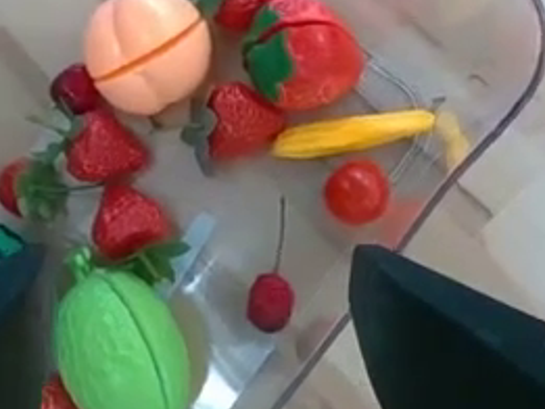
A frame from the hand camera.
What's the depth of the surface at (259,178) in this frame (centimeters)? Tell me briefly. The surface at (259,178) lies at roughly 30.2 cm from the camera.
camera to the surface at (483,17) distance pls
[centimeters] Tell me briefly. Looking through the camera, the surface at (483,17) is about 30.3 cm away.
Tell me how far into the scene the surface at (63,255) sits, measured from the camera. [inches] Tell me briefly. In this image, the depth of the surface at (63,255) is roughly 11.7 in.
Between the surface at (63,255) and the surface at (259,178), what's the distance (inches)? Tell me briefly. Going straight from the surface at (63,255) to the surface at (259,178) covers 3.7 in.
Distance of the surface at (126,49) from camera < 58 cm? Yes
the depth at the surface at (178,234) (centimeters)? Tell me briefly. Looking through the camera, the surface at (178,234) is about 30.1 cm away.
